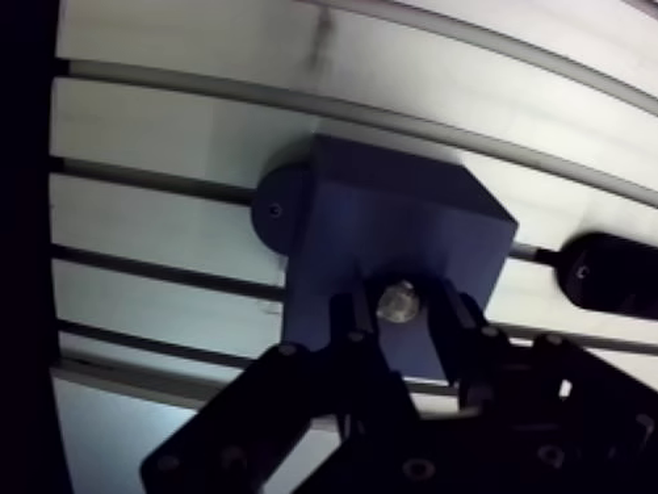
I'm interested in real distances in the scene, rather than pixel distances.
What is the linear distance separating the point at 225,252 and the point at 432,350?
11.7 centimetres

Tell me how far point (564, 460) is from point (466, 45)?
186 millimetres

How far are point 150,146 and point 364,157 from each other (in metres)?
0.102

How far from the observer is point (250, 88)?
22.2cm

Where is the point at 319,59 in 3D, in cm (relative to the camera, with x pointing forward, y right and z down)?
(21.2, -0.4, -8.2)

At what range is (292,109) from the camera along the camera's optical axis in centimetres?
22.4

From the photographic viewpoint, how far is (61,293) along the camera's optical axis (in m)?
0.257

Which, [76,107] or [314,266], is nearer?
[314,266]

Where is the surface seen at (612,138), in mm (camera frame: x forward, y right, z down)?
(231, 150, -57)

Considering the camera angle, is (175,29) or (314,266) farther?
(175,29)

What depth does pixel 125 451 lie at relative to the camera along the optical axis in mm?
296

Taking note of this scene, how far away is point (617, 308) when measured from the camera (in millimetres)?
241

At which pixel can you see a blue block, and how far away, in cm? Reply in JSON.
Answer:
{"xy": [395, 230], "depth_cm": 16.9}

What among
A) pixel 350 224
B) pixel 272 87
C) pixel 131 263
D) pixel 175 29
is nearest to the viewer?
pixel 350 224

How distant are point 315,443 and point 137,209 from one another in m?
0.177

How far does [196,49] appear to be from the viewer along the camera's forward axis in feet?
0.677

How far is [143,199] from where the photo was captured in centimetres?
23.7

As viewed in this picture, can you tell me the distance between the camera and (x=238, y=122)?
0.223 m
